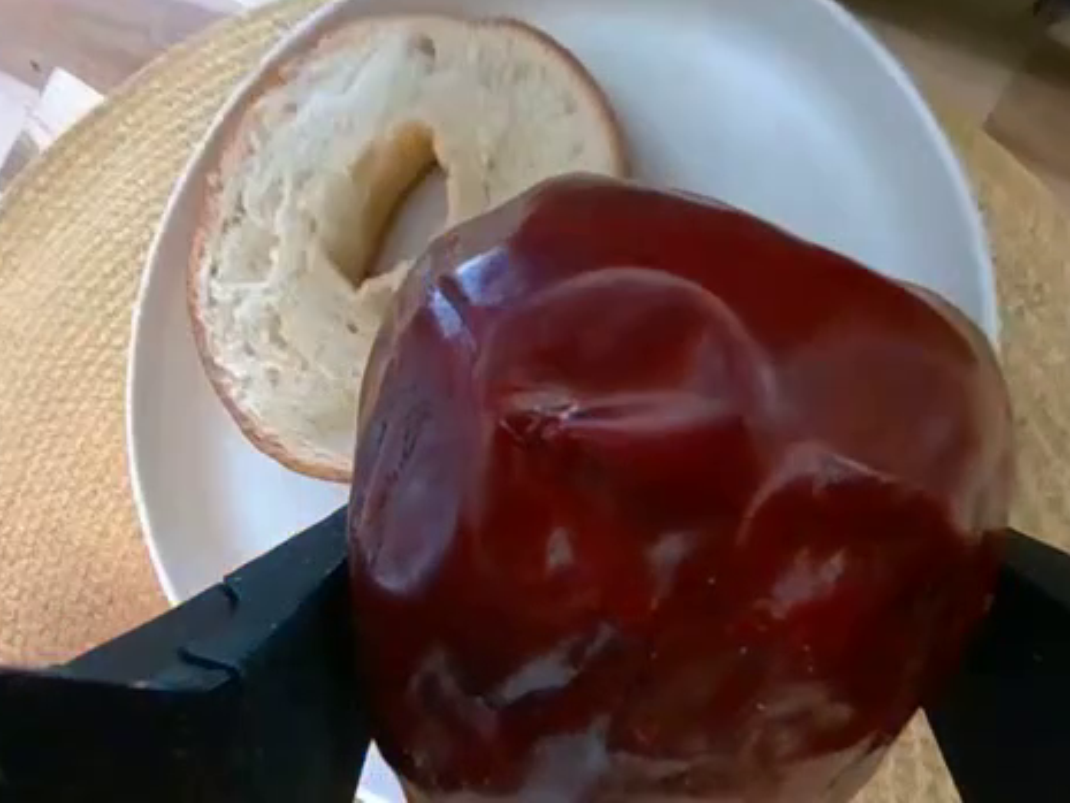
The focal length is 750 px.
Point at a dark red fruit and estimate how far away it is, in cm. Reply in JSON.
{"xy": [675, 493], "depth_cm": 6.2}
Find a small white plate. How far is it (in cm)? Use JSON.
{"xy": [785, 90], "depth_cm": 14.9}
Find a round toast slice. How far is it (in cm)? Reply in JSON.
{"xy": [360, 228], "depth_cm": 16.6}
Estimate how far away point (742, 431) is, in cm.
6.2
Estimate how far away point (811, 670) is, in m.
0.066
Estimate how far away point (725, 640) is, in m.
0.064
